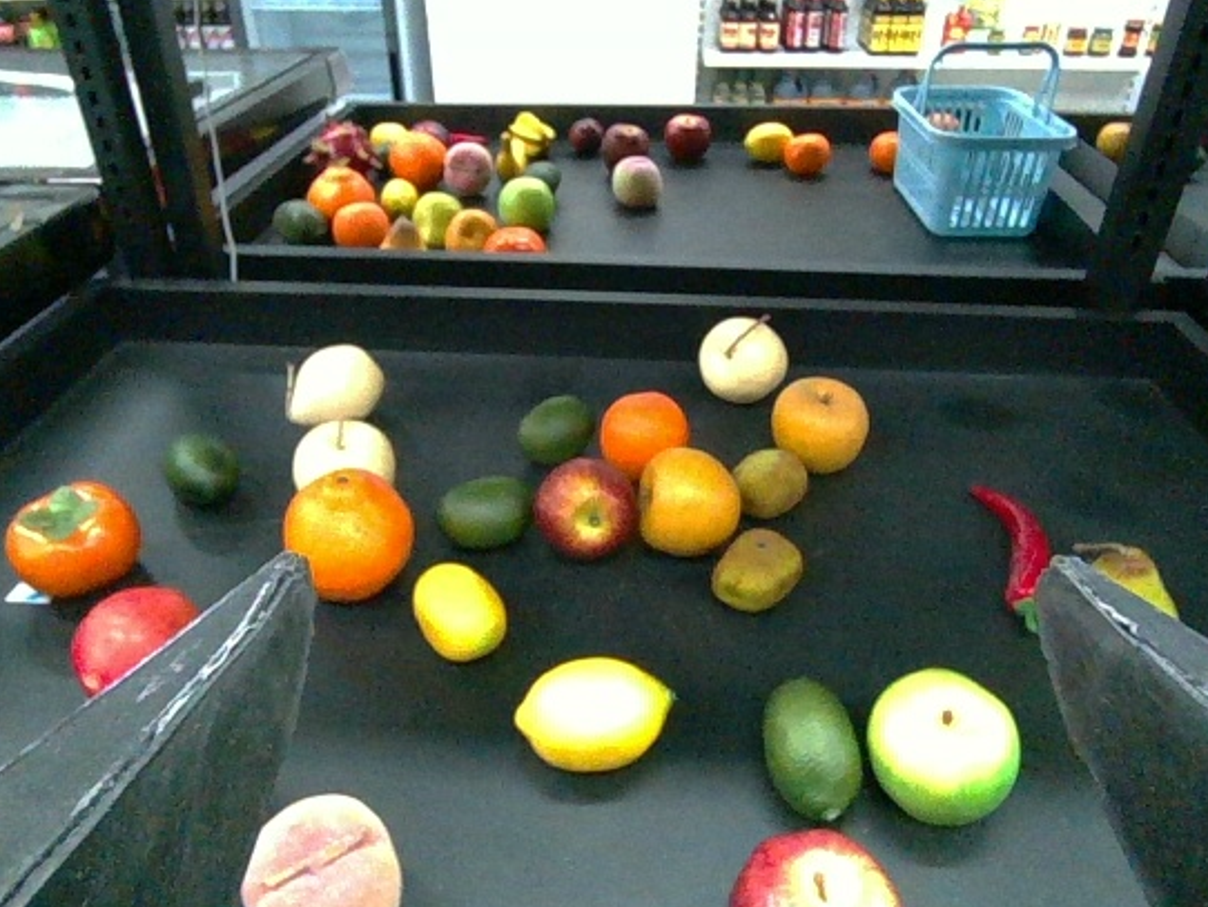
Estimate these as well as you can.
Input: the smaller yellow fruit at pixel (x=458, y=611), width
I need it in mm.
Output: roughly 77 millimeters
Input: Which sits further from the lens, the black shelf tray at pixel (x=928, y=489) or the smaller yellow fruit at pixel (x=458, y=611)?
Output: the black shelf tray
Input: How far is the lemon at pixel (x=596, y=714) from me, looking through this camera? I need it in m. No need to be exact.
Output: roughly 0.53 meters
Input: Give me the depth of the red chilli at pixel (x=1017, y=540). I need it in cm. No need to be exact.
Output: roughly 73 centimeters
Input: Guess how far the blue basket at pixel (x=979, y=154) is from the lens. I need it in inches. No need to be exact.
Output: roughly 55 inches
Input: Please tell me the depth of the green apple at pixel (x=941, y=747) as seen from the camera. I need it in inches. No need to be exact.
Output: roughly 20 inches
